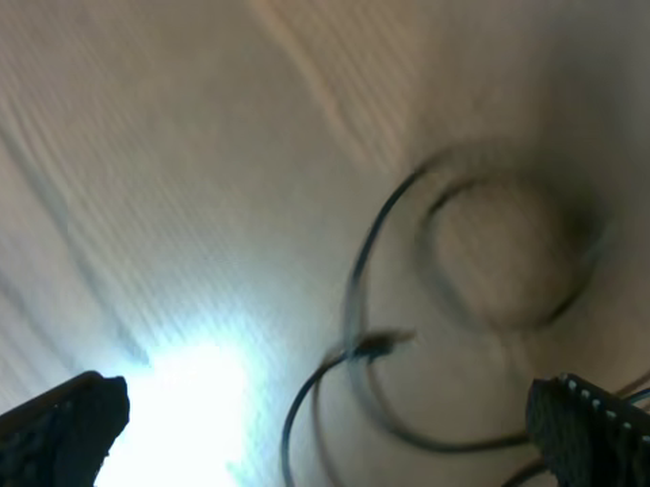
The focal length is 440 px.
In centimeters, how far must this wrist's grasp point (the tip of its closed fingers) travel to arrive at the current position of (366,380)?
20.2

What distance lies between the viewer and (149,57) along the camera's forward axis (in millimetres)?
300

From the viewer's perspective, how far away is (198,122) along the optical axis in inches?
11.70

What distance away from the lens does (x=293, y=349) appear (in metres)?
0.290

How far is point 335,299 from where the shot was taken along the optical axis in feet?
0.951

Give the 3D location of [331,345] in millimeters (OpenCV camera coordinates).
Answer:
(4, 67, 289)

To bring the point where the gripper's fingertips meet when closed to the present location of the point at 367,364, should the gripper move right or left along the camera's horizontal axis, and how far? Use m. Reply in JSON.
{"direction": "right", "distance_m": 0.028}

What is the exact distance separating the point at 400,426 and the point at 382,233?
0.127 metres

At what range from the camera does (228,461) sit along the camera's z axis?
290 mm

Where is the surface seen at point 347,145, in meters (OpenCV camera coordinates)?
(0.015, -0.065, 0.293)

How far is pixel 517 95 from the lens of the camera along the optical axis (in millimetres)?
289

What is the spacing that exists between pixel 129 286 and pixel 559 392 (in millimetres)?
277

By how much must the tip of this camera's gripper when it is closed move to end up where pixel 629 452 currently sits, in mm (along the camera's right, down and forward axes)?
(46, -2, -30)

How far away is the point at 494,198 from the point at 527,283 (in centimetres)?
6.0

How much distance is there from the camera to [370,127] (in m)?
0.292

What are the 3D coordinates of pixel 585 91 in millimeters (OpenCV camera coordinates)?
(173, -101, 287)

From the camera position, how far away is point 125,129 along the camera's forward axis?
299 mm

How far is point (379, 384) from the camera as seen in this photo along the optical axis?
0.287 metres

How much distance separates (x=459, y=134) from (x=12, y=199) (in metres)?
0.306

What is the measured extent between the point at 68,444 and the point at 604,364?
12.20 inches

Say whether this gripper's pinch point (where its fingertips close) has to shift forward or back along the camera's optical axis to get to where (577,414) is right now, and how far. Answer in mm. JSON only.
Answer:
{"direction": "back", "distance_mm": 18}

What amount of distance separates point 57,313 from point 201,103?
0.172 meters
